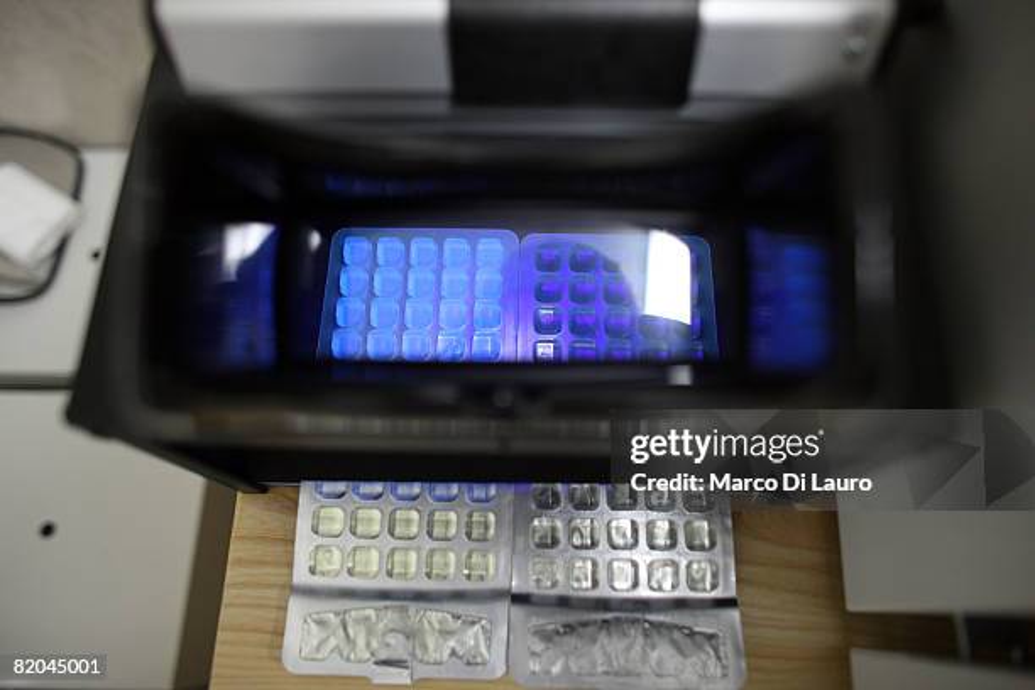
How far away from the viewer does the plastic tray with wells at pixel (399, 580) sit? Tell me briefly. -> Roughly 47.0 cm.
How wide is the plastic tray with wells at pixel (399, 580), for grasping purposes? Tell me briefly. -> About 10.3 cm across.
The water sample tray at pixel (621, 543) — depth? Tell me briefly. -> Around 46.9 cm.
